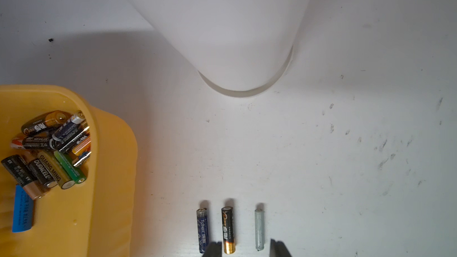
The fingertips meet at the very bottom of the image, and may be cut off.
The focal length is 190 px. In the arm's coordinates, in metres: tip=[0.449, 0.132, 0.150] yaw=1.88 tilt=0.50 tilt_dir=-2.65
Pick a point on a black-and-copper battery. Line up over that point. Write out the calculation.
Black-and-copper battery: pixel (227, 216)
Where the gripper would land: (255, 192)
Offset right in the picture ~ -0.032 m
Offset up in the picture ~ -0.024 m
Picture right, in the arm's axes = (cos(yaw), sin(yaw)) = (cos(1.88), sin(1.88)) = (-0.304, 0.953)
Picture up, in the arm's axes = (-sin(yaw), cos(yaw)) = (-0.953, -0.304)
Move = offset right * picture right + offset up * picture up = -0.032 * (-0.304, 0.953) + (-0.024) * (-0.953, -0.304) = (0.033, -0.023) m
Target = tip + move = (0.449, 0.132) + (0.033, -0.023) = (0.482, 0.109) m
Distance to move = sqrt(0.033**2 + (-0.023)**2) = 0.040 m
Lined up to begin with (within 0.02 m)? 0.040 >= 0.02, so no
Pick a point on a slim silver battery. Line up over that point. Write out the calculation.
Slim silver battery: pixel (259, 213)
Where the gripper would land: (255, 192)
Offset right in the picture ~ 0.005 m
Offset up in the picture ~ -0.021 m
Picture right, in the arm's axes = (cos(yaw), sin(yaw)) = (cos(1.88), sin(1.88)) = (-0.304, 0.953)
Picture up, in the arm's axes = (-sin(yaw), cos(yaw)) = (-0.953, -0.304)
Move = offset right * picture right + offset up * picture up = 0.005 * (-0.304, 0.953) + (-0.021) * (-0.953, -0.304) = (0.018, 0.011) m
Target = tip + move = (0.449, 0.132) + (0.018, 0.011) = (0.467, 0.143) m
Distance to move = sqrt(0.018**2 + 0.011**2) = 0.021 m
Lined up to begin with (within 0.02 m)? 0.021 >= 0.02, so no
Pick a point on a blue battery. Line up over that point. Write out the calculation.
Blue battery: pixel (22, 221)
Where the gripper would land: (255, 192)
Offset right in the picture ~ -0.290 m
Offset up in the picture ~ -0.037 m
Picture right, in the arm's axes = (cos(yaw), sin(yaw)) = (cos(1.88), sin(1.88)) = (-0.304, 0.953)
Picture up, in the arm's axes = (-sin(yaw), cos(yaw)) = (-0.953, -0.304)
Move = offset right * picture right + offset up * picture up = -0.290 * (-0.304, 0.953) + (-0.037) * (-0.953, -0.304) = (0.123, -0.265) m
Target = tip + move = (0.449, 0.132) + (0.123, -0.265) = (0.572, -0.133) m
Distance to move = sqrt(0.123**2 + (-0.265)**2) = 0.292 m
Lined up to begin with (within 0.02 m)? 0.292 >= 0.02, so no
